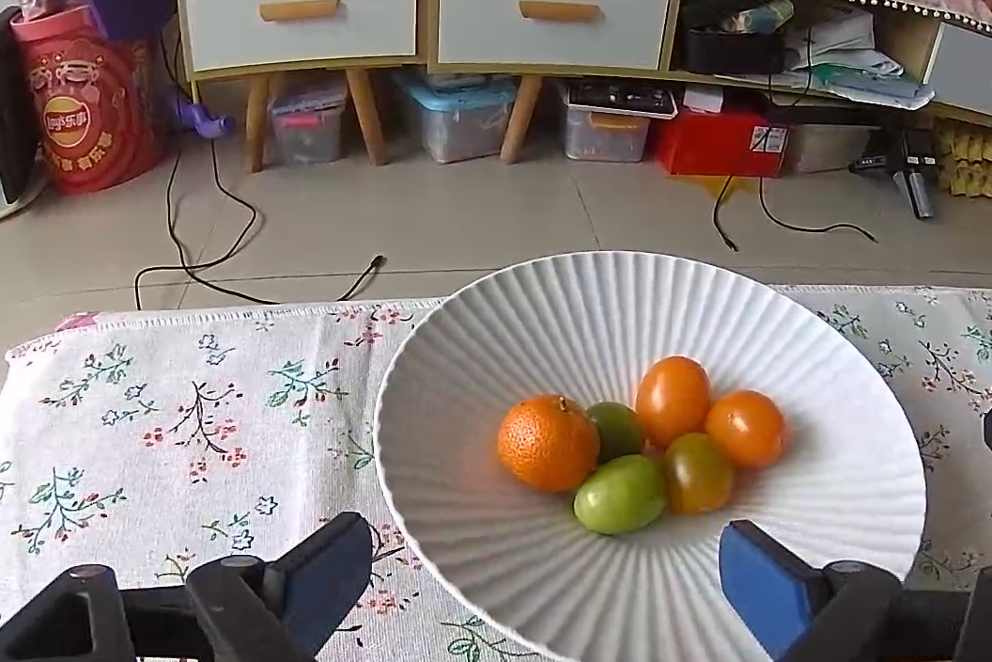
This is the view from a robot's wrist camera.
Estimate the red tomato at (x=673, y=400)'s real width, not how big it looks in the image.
About 1.3 inches.

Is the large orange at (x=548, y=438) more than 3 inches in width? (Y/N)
N.

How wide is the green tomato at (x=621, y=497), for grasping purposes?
About 1.3 inches.

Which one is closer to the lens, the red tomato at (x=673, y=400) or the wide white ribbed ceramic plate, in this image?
The wide white ribbed ceramic plate.

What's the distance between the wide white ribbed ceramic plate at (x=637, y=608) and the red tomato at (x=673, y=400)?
About 3.6 inches.

